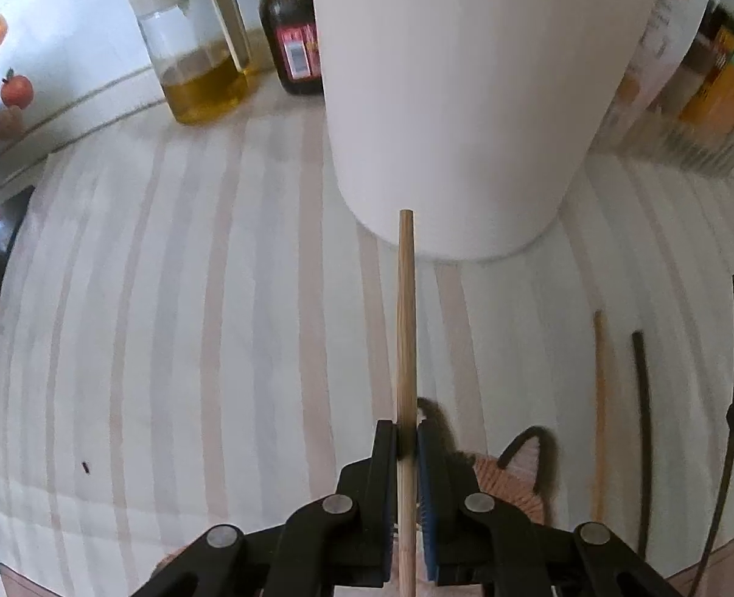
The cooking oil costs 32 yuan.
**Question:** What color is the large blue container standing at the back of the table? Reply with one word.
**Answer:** White

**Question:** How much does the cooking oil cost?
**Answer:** The cooking oil costs 32 yuan.

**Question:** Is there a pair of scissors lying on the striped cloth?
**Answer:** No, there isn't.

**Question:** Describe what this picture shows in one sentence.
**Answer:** A black gripper holds a thin wooden stick above a striped cloth, with a large white container, a glass container of yellow liquid and a dark bottle further back.

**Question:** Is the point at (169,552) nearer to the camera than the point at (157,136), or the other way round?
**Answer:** the point at (169,552)

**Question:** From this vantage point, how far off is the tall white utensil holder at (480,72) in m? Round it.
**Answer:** 0.11 m

